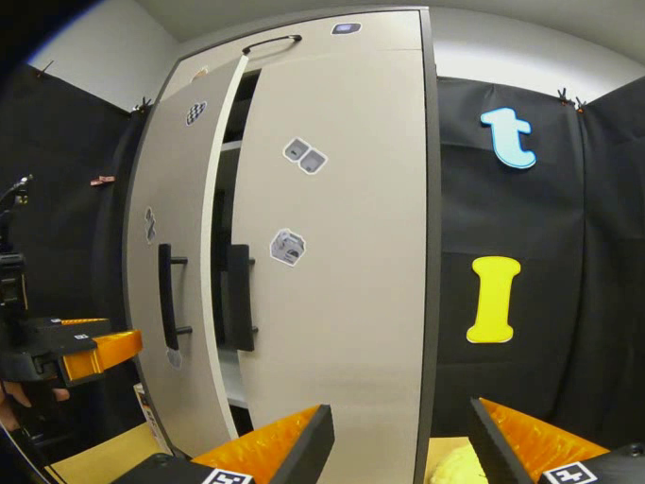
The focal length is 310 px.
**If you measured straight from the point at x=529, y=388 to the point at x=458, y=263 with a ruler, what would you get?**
~61.2 centimeters

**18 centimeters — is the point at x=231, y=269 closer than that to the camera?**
nope

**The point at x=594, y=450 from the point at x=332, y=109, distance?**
Around 43.7 centimeters, point to point.

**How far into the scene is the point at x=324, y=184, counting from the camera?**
Close to 36.2 centimeters.

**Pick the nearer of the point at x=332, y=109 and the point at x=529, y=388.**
It's the point at x=332, y=109.

